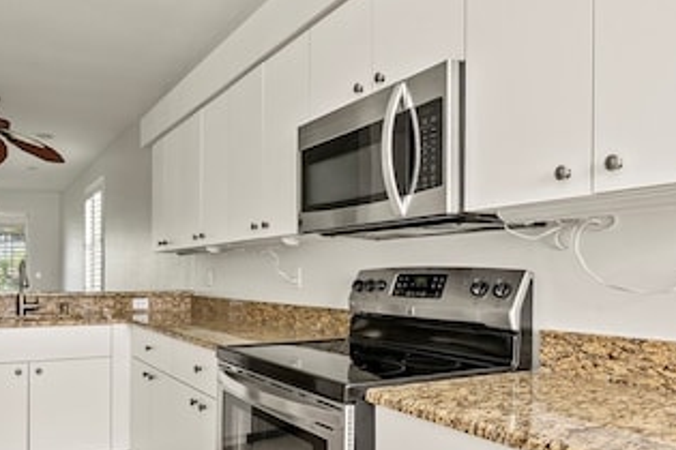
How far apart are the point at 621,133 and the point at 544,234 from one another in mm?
521

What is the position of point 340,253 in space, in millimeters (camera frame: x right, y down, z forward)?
(-4, 131, 2681)

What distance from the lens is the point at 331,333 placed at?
8.75ft

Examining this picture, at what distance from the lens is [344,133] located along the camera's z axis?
6.80ft

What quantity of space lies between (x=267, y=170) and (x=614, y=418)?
173 centimetres

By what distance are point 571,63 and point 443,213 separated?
447 mm

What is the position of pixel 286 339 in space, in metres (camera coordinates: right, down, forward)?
(-0.22, 0.48, 2.55)

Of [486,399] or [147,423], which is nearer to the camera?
[486,399]

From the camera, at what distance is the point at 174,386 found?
9.37 feet

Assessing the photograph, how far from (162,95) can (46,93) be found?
30.2 inches

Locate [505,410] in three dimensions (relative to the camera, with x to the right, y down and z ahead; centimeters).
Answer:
(32, 37, 125)

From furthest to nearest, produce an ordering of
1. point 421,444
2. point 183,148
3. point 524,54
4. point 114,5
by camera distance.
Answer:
point 183,148 → point 114,5 → point 524,54 → point 421,444

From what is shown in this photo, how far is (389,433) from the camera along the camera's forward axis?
4.52ft

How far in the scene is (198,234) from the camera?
325cm

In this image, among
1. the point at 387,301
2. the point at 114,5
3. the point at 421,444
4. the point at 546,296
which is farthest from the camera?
the point at 114,5

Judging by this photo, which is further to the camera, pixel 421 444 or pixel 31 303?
pixel 31 303

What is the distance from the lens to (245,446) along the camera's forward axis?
192 centimetres

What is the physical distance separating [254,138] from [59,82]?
1852mm

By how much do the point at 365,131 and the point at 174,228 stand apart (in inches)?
77.1

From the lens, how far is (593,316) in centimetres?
170

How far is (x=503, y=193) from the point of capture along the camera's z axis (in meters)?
1.57

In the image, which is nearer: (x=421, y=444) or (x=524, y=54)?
(x=421, y=444)

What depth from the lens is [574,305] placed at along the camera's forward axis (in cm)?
175
